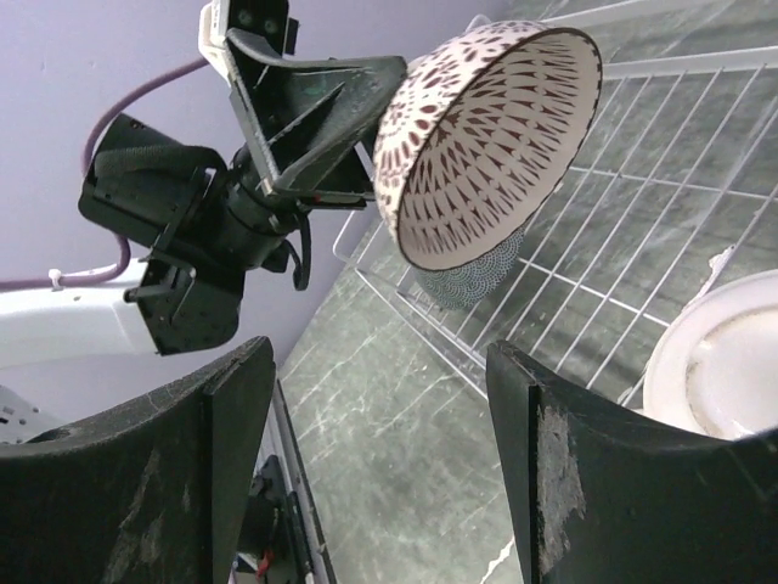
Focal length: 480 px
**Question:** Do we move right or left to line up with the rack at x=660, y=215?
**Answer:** Right.

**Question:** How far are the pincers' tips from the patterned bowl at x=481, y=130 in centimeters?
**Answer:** 14.1 cm.

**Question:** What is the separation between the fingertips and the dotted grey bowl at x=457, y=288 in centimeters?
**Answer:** 25.2 cm.

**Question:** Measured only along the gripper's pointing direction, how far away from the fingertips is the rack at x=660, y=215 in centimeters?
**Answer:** 18.4 cm.

